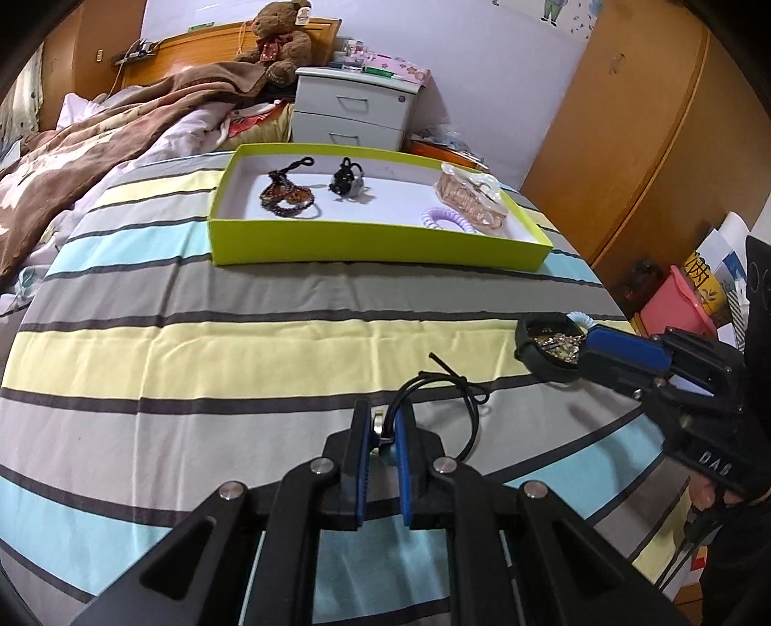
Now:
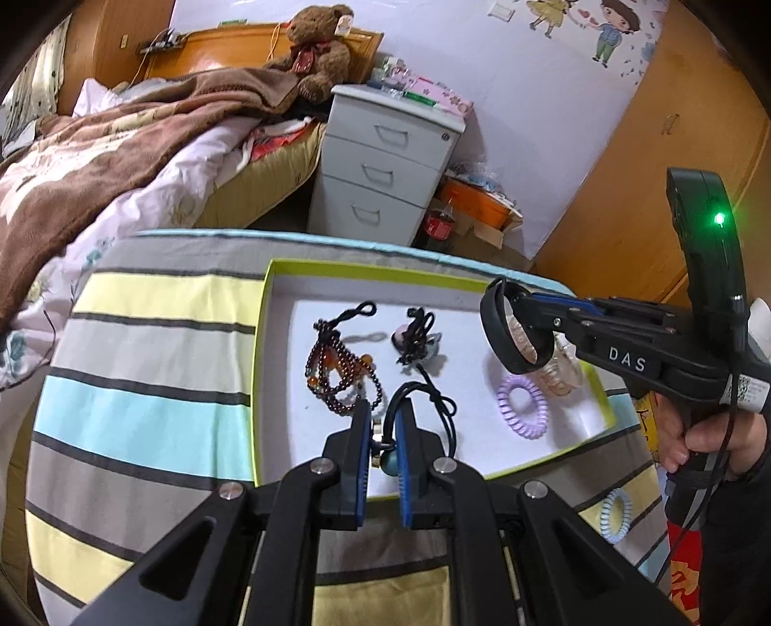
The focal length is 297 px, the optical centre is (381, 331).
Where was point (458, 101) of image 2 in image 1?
[415, 70]
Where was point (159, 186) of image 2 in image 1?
[152, 152]
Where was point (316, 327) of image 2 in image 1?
[270, 174]
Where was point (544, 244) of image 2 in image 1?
hidden
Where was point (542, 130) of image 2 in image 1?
[500, 90]
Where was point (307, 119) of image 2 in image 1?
[277, 101]
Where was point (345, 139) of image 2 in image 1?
[312, 113]
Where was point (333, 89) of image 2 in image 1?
[297, 71]
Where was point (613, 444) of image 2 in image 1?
[568, 285]
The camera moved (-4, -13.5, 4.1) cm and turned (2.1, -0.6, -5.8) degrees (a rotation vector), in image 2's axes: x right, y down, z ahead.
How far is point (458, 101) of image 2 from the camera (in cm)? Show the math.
In image 1: (415, 70)
Lens distortion: too large to triangulate
Depth ~ 81.7 cm
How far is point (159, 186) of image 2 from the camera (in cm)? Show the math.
In image 1: (152, 152)
Lens distortion: too large to triangulate
Depth ~ 33.0 cm
